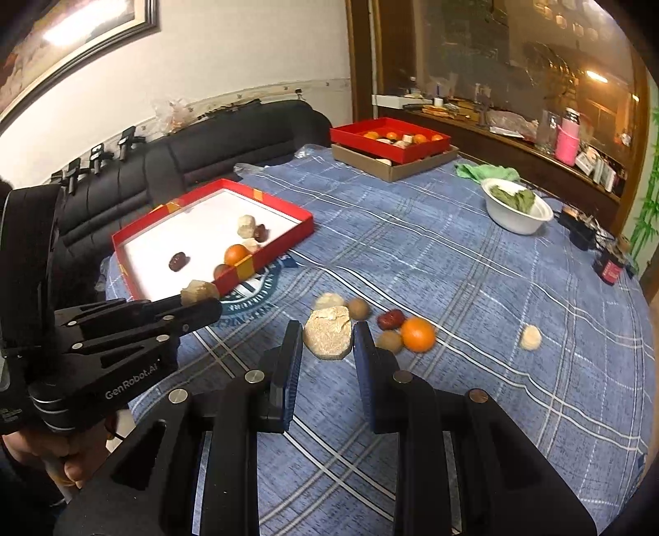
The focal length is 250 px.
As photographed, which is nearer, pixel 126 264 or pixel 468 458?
pixel 468 458

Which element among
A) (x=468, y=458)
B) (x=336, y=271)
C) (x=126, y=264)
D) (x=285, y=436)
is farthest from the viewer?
(x=126, y=264)

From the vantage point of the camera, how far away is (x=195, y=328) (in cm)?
14.7

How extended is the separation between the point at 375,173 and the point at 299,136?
952 millimetres

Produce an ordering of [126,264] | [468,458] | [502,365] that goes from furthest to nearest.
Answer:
[126,264] → [502,365] → [468,458]

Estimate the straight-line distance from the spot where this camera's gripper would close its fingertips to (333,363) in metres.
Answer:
0.094

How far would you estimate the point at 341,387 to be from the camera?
193mm

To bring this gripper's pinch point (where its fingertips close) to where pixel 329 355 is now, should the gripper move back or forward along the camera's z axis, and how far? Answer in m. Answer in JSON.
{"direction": "back", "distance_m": 0.021}

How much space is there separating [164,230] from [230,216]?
0.415ft

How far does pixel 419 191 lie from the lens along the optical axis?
0.448 m

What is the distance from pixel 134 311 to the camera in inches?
5.44

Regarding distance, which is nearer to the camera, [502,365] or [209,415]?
[209,415]

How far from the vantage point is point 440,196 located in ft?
1.429

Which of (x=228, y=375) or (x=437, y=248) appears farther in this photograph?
(x=437, y=248)

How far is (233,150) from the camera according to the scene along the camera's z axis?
1.129 metres

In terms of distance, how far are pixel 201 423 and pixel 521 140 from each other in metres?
1.013

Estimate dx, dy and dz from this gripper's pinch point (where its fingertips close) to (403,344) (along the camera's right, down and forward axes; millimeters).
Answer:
(66, 29, 78)

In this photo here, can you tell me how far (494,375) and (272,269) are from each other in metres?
0.272

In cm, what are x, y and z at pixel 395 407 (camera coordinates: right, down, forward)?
(2.0, 4.1, 6.5)

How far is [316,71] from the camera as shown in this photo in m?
1.273

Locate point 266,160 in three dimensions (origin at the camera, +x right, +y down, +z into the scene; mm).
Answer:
(-313, -569, 1223)

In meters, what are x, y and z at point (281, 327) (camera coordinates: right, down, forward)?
(-0.044, 0.058, 0.244)

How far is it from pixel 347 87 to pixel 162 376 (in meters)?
1.874

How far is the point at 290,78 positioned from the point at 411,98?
0.787m

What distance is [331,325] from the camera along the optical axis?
0.378 ft

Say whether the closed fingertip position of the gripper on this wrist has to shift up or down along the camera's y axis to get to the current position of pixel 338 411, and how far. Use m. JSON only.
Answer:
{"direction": "down", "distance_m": 0.076}

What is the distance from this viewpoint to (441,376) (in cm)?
19.1
